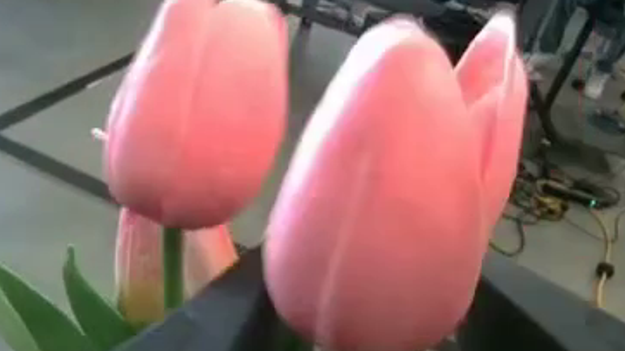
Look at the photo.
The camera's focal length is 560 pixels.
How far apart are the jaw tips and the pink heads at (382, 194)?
4.4 centimeters.
